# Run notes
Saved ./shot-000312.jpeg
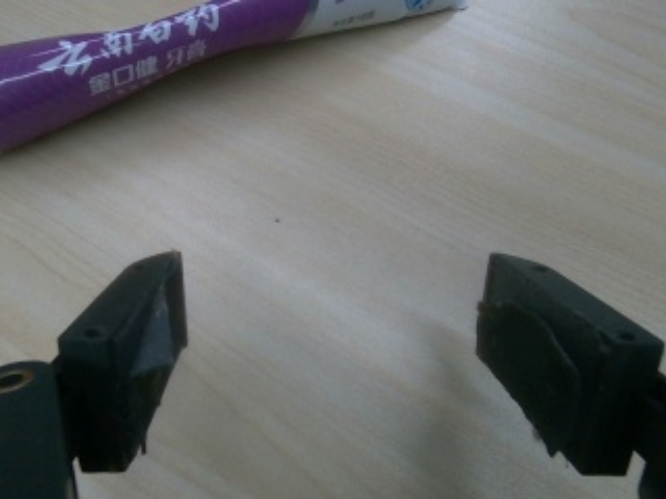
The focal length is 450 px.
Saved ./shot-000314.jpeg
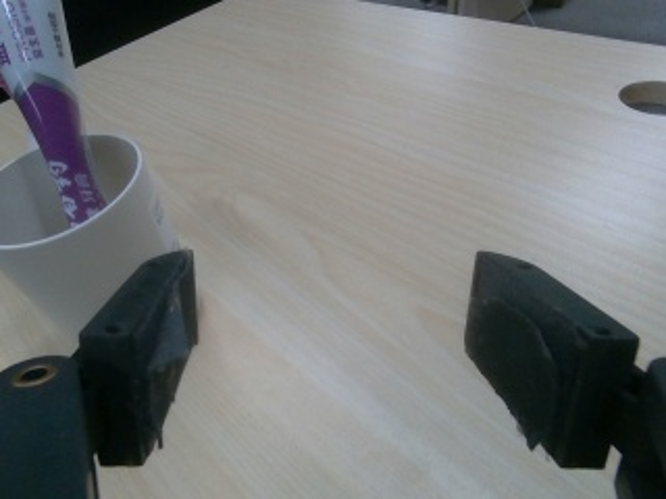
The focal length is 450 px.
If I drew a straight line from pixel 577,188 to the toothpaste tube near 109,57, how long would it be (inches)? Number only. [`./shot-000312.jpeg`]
5.7

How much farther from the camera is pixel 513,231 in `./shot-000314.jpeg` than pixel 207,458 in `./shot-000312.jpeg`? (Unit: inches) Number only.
6.4

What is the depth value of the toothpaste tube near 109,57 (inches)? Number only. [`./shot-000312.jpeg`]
4.9

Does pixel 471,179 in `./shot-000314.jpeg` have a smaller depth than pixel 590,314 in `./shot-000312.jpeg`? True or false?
false

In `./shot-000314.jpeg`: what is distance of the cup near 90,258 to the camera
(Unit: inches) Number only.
6.7

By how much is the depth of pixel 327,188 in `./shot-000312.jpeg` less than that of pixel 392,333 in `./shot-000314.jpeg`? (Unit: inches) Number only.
3.5

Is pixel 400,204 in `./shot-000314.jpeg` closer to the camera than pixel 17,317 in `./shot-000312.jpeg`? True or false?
false

